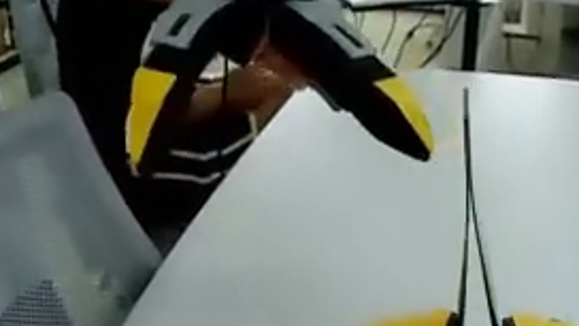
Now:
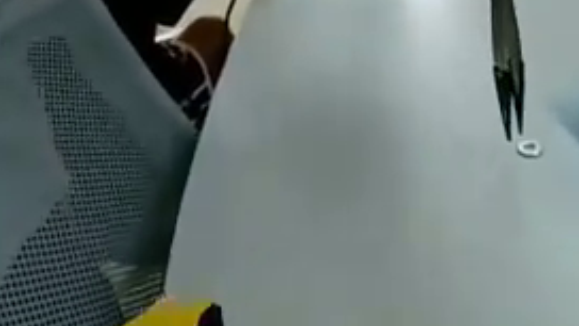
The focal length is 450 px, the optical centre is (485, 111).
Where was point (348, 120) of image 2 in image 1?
[275, 322]
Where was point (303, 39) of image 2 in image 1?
[300, 182]
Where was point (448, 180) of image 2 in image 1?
out of view
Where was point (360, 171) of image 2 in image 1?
out of view
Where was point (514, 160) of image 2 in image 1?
out of view
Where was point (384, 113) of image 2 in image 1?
out of view
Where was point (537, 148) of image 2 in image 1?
out of view
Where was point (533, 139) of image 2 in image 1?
out of view
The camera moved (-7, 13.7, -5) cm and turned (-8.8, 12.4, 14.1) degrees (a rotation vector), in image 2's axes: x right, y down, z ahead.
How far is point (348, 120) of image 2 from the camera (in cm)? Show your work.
In image 1: (275, 322)
Lens distortion: too large to triangulate
Depth by eye ≈ 29.8 cm
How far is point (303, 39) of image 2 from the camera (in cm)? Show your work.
In image 1: (300, 182)
Lens distortion: too large to triangulate
Depth by eye ≈ 43.1 cm
